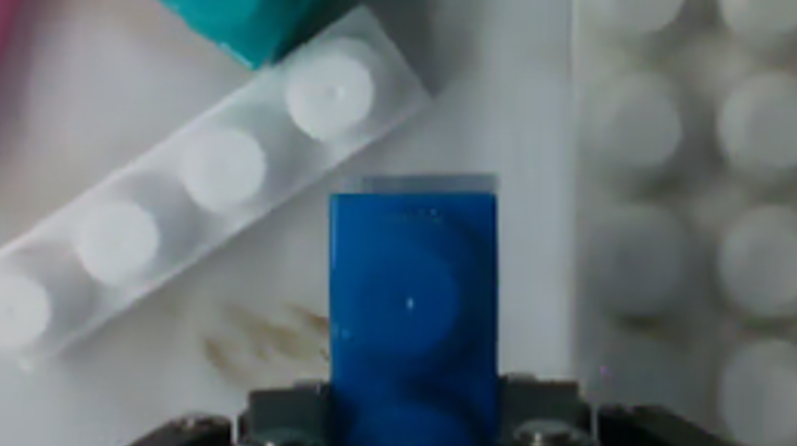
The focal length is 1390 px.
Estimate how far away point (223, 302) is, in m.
0.380
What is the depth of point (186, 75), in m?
0.378
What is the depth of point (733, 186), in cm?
33.7
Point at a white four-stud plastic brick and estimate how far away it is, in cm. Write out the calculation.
Pixel: (315, 109)
Edges: (156, 146), (222, 242)
Size in the image = √((222 − 156)² + (242 − 146)²) = 116 px
Real size ≈ 3.0 cm
Distance from the camera = focal length × real size ÷ size in the image = 1390 × 3.0 ÷ 116 = 35.9 cm
